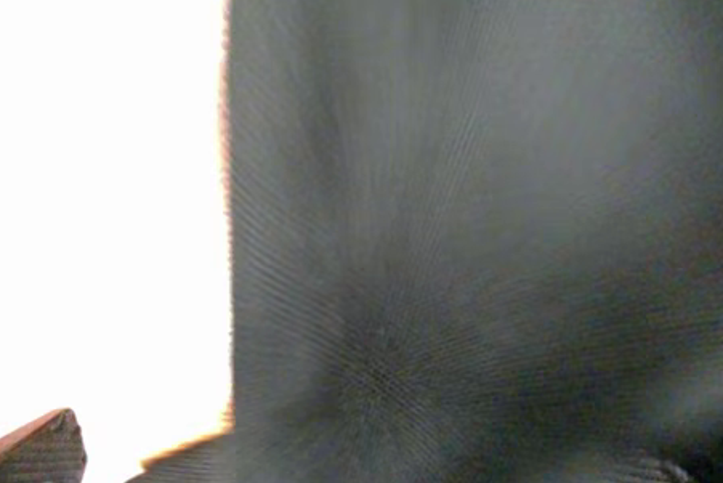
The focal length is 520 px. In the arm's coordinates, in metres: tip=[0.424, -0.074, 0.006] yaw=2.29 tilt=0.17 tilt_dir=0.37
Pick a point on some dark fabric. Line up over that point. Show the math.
Dark fabric: pixel (539, 143)
Spot straight below the gripper: (337, 396)
Gap right in the picture ≈ 0.028 m
Gap up in the picture ≈ 0.052 m
Picture right, in the arm's axes = (cos(yaw), sin(yaw)) = (cos(2.29), sin(2.29)) = (-0.659, 0.752)
Picture up, in the arm's axes = (-sin(yaw), cos(yaw)) = (-0.752, -0.659)
Move = gap right × picture right + gap up × picture up = 0.028 × (-0.659, 0.752) + 0.052 × (-0.752, -0.659) = (-0.058, -0.013) m
Goal = tip + move = (0.424, -0.074) + (-0.058, -0.013) = (0.366, -0.087) m
Length of the move = √((-0.058)² + (-0.013)²) = 0.059 m
Already lined up (within 0.02 m)? 0.059 ≥ 0.02, so no
